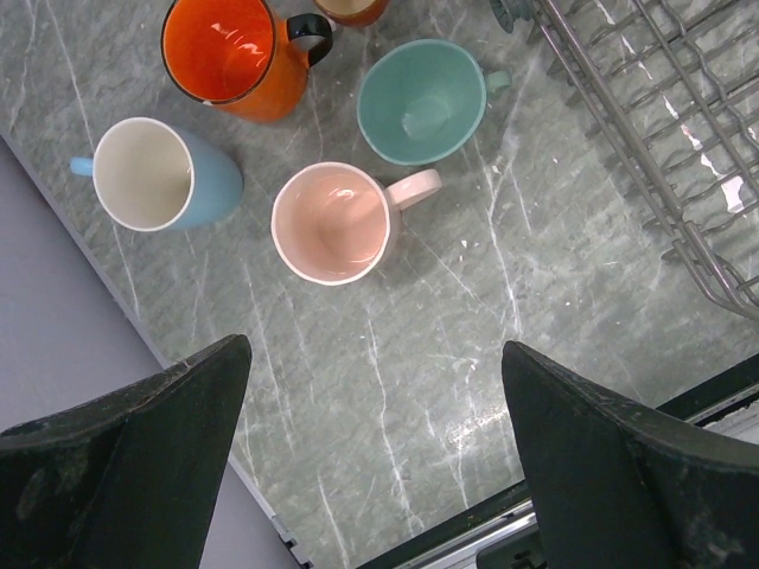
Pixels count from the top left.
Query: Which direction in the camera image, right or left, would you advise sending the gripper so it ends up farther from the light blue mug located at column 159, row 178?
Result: Right
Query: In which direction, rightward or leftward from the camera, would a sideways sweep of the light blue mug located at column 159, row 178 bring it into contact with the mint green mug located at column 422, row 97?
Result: Rightward
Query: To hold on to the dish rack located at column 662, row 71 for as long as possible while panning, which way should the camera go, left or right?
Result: Right
